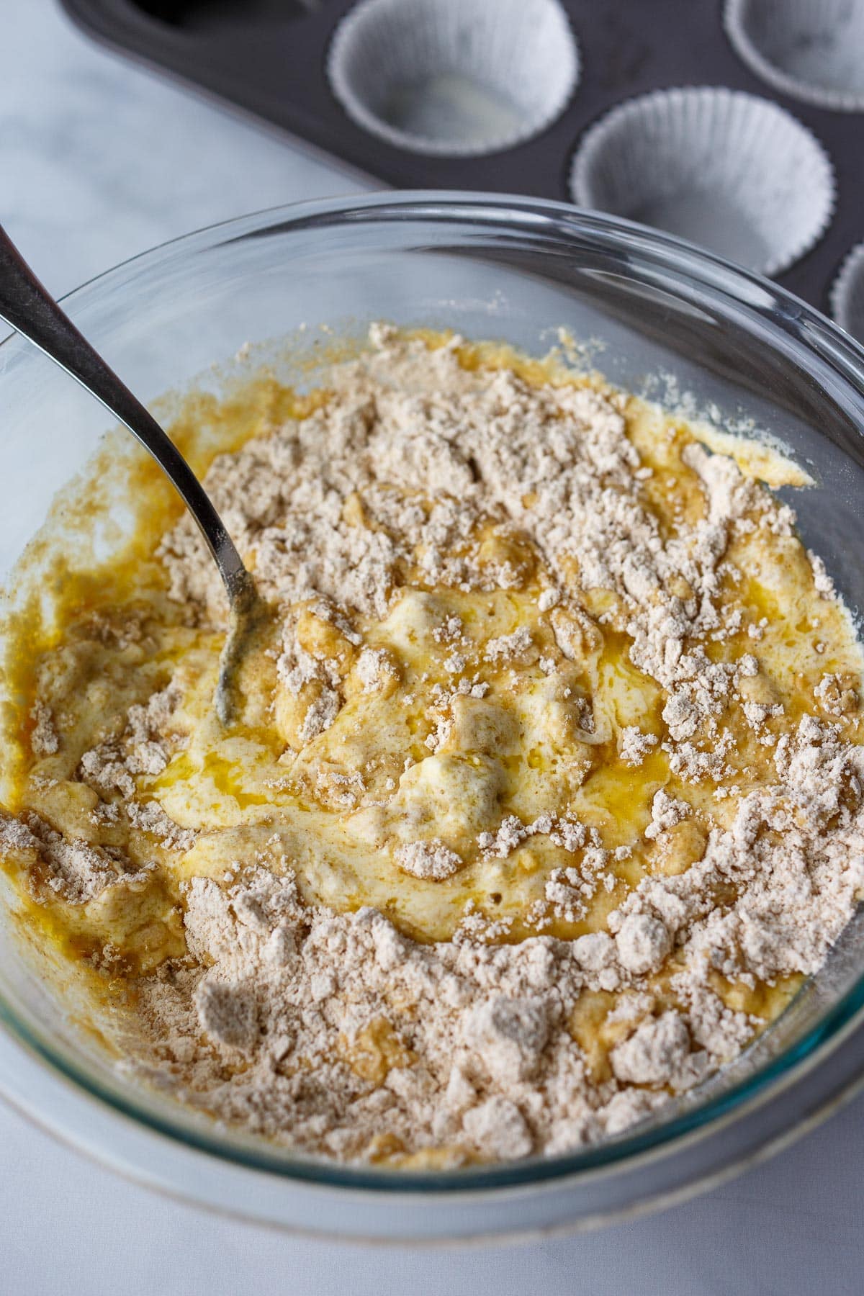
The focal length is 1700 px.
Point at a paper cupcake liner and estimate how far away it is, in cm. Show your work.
Location: (710, 173)
Edges: (583, 142), (831, 204)
Apparent span = sqrt((831 - 583)**2 + (204 - 142)**2) = 256 px
Physical span ~ 6.8 cm
Depth = focal length * physical span / apparent span = 1700 * 6.8 / 256 = 45.2 cm
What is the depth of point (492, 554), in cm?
37.5
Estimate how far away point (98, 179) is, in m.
0.466
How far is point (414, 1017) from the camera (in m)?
0.333
